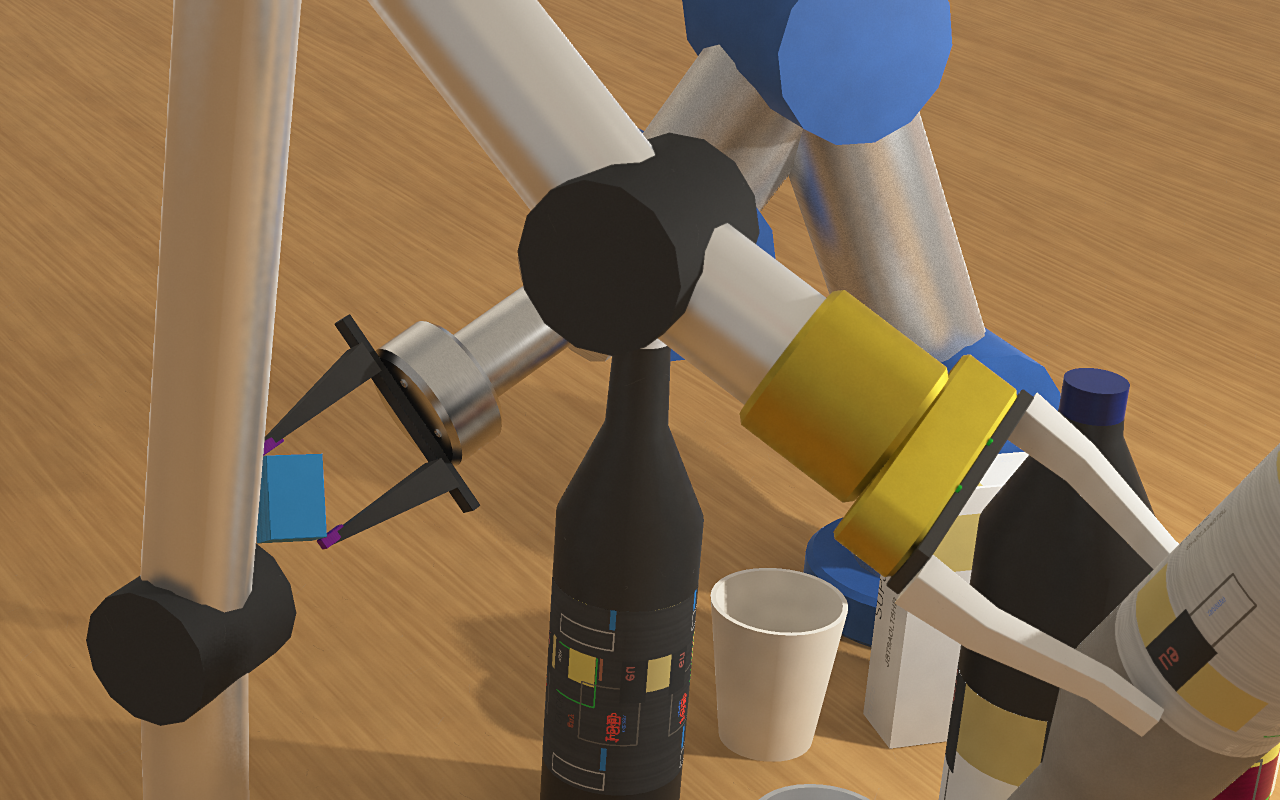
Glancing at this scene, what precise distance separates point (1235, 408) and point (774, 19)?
0.765 metres

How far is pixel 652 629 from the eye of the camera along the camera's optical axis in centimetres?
112.1

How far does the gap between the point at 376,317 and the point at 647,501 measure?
0.792 meters

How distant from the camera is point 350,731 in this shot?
4.167 feet

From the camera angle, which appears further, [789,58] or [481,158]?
[481,158]

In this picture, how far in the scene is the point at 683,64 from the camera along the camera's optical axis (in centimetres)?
265.1

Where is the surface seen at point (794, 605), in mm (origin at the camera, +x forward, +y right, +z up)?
(1296, 91, -120)

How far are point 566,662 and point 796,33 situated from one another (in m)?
0.354

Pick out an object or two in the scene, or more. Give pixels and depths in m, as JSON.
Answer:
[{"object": "block", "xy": [291, 499], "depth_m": 1.211}, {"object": "cup", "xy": [770, 664], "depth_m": 1.234}]

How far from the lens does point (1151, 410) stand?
69.98 inches

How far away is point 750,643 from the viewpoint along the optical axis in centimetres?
123.1

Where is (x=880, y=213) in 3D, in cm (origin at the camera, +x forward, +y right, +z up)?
(127.1, 13.8, 10.7)

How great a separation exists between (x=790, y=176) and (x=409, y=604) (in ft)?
1.216

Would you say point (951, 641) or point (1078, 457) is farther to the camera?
point (951, 641)

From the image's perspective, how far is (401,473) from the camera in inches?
62.30

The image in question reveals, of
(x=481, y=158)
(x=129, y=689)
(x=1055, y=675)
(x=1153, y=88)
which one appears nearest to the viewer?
(x=1055, y=675)

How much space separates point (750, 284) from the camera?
819 millimetres

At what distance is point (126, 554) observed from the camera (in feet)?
4.743
